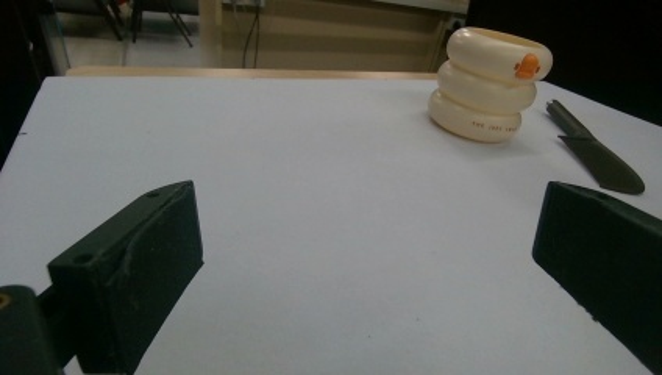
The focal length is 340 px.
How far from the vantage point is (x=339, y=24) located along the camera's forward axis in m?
1.614

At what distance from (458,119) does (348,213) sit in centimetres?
19.6

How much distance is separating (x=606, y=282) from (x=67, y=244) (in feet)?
0.706

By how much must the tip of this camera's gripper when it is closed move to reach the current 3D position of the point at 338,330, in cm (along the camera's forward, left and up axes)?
(4.4, 0.7, -6.4)

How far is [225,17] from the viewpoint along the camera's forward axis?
1.404 meters

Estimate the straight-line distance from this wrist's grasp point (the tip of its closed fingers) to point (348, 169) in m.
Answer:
0.168

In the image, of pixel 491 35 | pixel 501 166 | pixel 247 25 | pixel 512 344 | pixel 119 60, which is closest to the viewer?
pixel 512 344

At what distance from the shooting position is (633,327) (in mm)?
74

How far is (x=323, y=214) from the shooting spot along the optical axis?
0.224 m

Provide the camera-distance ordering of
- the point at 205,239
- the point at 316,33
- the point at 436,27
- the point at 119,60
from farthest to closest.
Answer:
1. the point at 119,60
2. the point at 436,27
3. the point at 316,33
4. the point at 205,239

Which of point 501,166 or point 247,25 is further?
point 247,25

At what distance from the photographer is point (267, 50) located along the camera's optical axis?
1546 mm

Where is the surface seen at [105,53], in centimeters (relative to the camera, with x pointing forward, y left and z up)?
(244.6, 164.4, 97.3)

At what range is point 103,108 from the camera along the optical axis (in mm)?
296

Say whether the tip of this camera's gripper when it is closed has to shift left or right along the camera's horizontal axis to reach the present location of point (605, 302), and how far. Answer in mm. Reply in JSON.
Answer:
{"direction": "right", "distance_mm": 55}

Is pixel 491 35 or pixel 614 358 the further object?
pixel 491 35

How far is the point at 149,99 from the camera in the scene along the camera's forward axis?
1.070ft

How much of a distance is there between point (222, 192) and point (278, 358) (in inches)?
4.72

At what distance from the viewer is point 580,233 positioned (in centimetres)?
8.7

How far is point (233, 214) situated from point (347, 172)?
4.01 inches

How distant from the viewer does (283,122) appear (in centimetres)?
33.1

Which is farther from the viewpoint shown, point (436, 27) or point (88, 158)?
point (436, 27)

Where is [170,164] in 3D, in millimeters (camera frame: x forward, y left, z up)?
(242, 115, 16)

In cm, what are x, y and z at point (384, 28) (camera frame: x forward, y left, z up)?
(171.5, -27.3, 80.5)

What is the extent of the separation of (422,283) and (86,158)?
23.6 centimetres

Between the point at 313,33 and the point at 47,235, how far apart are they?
5.254 ft

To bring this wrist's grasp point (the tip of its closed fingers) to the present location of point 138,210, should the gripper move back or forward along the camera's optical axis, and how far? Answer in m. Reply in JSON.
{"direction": "back", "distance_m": 0.041}
